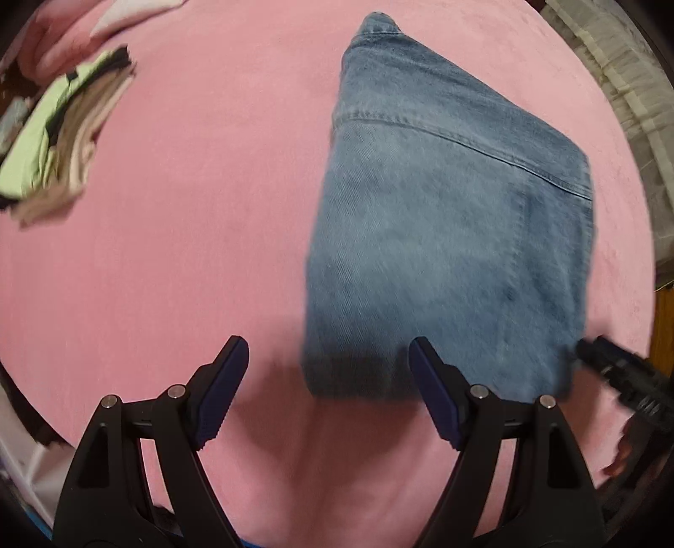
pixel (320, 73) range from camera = 21.6 cm
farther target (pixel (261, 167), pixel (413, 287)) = Pixel (261, 167)
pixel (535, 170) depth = 18.1 cm
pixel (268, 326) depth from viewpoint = 17.7 cm
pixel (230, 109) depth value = 21.1 cm
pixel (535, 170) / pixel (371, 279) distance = 19.9 cm
